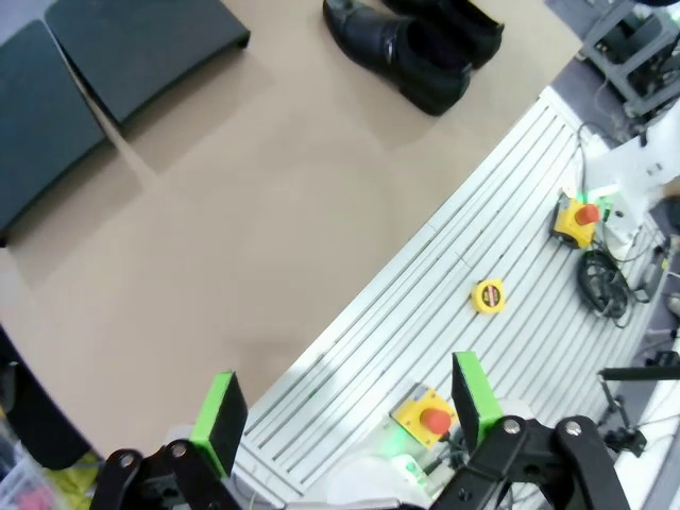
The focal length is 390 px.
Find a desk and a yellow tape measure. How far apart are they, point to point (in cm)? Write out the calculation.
Desk: at (245, 244), depth: about 46.6 cm
Yellow tape measure: at (489, 296), depth: about 64.8 cm
Offset across the image: about 38.8 cm
Depth offset = 64.8 - 46.6 = 18.2 cm
Total distance = sqrt(offset across the image^2 + depth offset^2) = sqrt(38.8^2 + 18.2^2) = 42.9 cm
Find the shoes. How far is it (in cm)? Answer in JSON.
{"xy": [409, 54], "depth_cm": 47.6}
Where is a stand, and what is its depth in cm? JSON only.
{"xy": [118, 64], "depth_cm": 39.0}
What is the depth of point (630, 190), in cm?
64.4
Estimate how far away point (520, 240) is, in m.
0.703
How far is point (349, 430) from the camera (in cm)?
58.7
